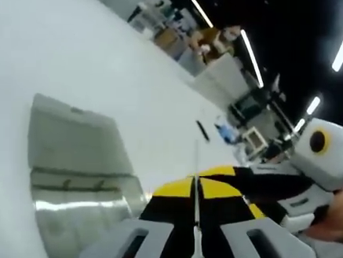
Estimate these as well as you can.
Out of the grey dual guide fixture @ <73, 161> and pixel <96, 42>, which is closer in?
the grey dual guide fixture @ <73, 161>
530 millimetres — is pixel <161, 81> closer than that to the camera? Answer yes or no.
no
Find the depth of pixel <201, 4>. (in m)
about 3.89 metres
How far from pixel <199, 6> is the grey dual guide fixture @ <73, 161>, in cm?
about 525 centimetres
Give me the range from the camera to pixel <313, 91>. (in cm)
about 300 centimetres
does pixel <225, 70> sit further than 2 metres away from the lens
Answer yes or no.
no
